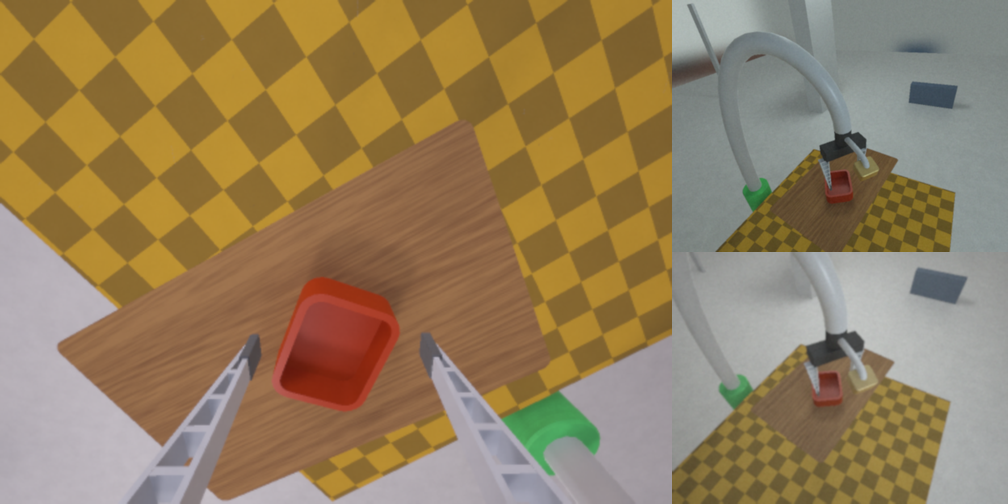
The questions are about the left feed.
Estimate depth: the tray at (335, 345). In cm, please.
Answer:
27.4 centimeters
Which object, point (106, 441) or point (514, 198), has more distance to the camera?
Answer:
point (106, 441)
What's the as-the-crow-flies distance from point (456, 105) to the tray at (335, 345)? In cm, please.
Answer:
23.7 centimeters
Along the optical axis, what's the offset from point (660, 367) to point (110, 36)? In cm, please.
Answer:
-98.3 centimeters
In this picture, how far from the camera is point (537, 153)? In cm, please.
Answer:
22.4 centimeters
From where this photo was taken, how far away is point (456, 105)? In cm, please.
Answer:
21.0 centimeters
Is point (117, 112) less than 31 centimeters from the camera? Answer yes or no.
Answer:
yes
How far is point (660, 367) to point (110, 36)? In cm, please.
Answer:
195.2 centimeters
